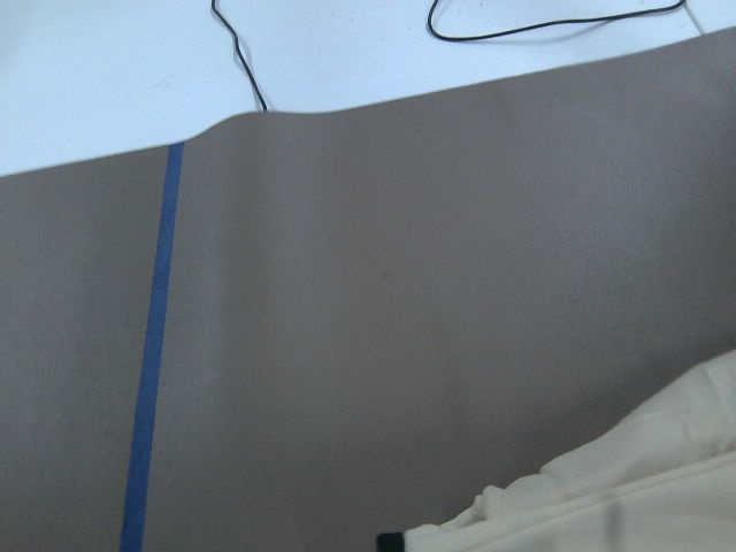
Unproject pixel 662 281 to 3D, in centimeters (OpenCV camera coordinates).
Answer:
(13.8, 0.1, 25.1)

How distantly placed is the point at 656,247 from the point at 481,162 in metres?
0.103

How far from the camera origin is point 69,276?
12.71 inches

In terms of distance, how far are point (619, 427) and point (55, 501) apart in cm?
25.8

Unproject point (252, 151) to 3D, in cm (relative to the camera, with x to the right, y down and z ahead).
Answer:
(-7.5, -8.3, 34.7)

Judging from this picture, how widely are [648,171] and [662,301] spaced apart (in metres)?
0.078

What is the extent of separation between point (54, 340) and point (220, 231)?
110mm

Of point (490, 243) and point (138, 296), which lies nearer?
point (490, 243)

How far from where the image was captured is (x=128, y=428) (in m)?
0.265

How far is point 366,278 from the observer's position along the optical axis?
283 millimetres

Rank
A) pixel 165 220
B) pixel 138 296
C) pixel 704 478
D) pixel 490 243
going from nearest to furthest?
pixel 704 478
pixel 490 243
pixel 138 296
pixel 165 220

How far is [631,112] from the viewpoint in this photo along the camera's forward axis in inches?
12.01

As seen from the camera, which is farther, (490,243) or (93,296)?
(93,296)

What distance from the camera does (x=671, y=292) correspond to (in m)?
0.248

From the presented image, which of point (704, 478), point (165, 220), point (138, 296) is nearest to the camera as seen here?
point (704, 478)

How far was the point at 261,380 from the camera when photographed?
0.869ft

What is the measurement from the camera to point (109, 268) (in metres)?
0.321

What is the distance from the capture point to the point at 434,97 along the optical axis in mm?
342

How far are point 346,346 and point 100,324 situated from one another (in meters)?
0.144

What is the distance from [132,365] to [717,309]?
0.940 ft

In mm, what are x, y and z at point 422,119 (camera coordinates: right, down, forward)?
(34, -100, 334)

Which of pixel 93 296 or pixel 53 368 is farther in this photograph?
pixel 93 296

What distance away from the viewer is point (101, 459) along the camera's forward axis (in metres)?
0.260
